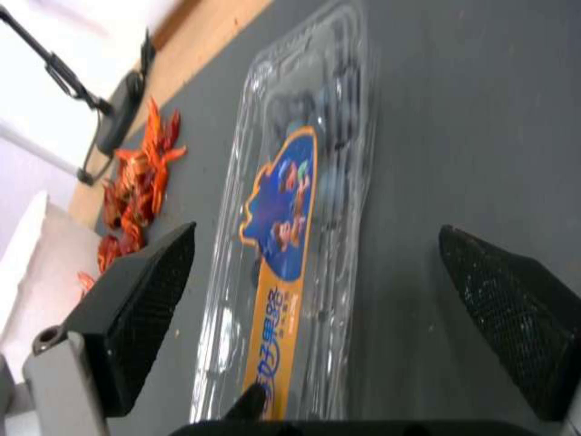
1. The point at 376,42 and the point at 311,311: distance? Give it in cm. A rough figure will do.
15 cm
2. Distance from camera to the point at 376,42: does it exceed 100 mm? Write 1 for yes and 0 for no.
1
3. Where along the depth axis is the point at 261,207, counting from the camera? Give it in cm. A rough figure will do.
The camera is 19 cm from the point at 261,207.
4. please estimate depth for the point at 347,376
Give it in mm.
About 153 mm from the camera.
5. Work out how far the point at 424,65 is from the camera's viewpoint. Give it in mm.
Looks like 180 mm.
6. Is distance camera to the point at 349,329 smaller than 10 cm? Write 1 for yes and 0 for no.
0
